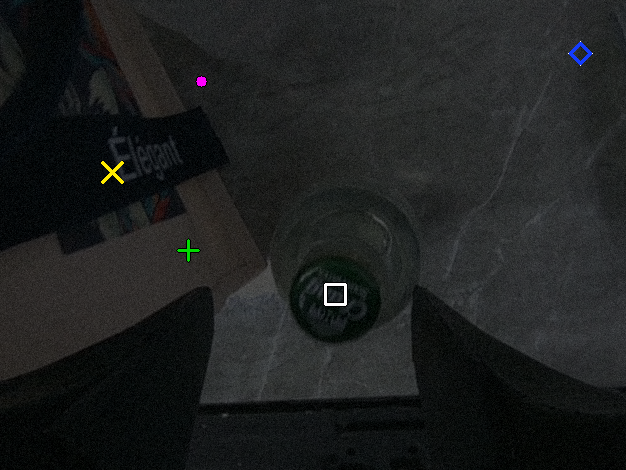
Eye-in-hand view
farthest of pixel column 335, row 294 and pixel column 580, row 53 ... pixel column 580, row 53
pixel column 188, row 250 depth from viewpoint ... 265 mm
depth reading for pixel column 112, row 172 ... 197 mm
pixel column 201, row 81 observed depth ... 307 mm
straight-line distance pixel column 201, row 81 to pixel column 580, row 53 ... 222 mm
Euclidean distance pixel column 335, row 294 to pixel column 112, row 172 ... 109 mm
